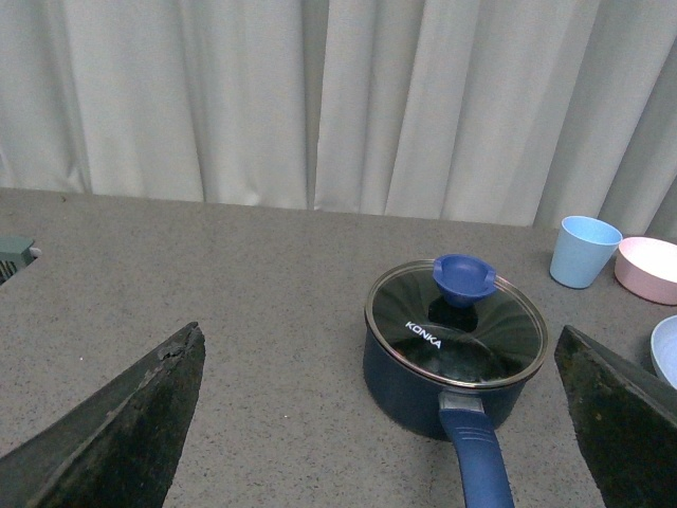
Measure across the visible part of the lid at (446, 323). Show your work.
Physical size ≈ 16.4 cm
Edges: (366, 305), (546, 347)
Apparent size = sqrt((546 - 366)^2 + (347 - 305)^2) = 185 px
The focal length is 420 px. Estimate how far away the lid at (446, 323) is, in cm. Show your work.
Distance from the camera = focal length * physical size / apparent size = 420 * 16.4 / 185 = 37.2 cm
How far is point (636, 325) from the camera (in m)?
0.539
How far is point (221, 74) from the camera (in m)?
0.629
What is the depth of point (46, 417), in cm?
37.6
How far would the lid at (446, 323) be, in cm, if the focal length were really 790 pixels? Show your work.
Distance from the camera = focal length * physical size / apparent size = 790 * 16.4 / 185 = 70.0 cm
